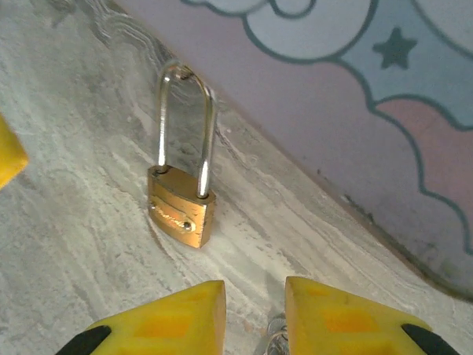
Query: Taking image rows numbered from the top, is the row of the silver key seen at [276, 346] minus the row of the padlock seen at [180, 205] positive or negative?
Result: Positive
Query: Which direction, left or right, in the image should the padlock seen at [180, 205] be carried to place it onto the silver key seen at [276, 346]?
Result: Right
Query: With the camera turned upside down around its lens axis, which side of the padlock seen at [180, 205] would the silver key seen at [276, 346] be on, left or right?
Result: Left
